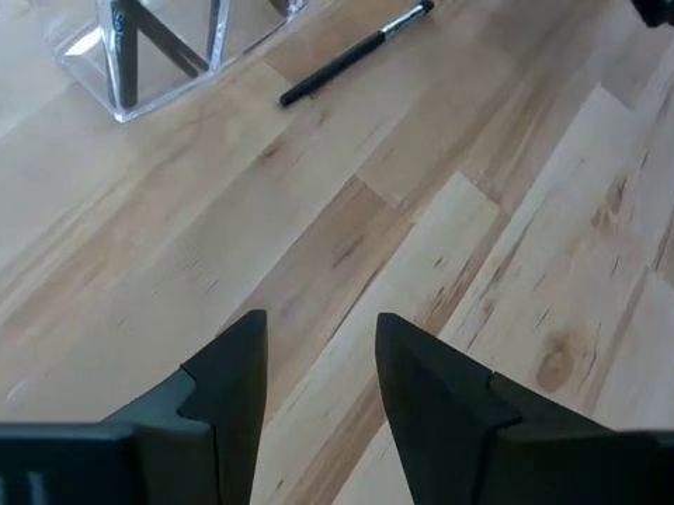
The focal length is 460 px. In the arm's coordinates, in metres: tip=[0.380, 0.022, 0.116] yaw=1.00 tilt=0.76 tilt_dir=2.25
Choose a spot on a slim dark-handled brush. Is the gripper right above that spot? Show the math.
Slim dark-handled brush: pixel (378, 37)
Where the gripper would land: (244, 381)
Gap right in the image ≈ 0.072 m
Gap up in the image ≈ 0.202 m
Image right, in the arm's axes = (cos(yaw), sin(yaw)) = (cos(1.00), sin(1.00)) = (0.540, 0.841)
Image up, in the arm's axes = (-sin(yaw), cos(yaw)) = (-0.841, 0.540)
Move = gap right × image right + gap up × image up = 0.072 × (0.540, 0.841) + 0.202 × (-0.841, 0.540) = (-0.131, 0.170) m
Target = tip + move = (0.380, 0.022) + (-0.131, 0.170) = (0.249, 0.192) m
Distance to move = √((-0.131)² + 0.170²) = 0.215 m
Lined up (within 0.02 m)? 0.215 ≥ 0.02, so no
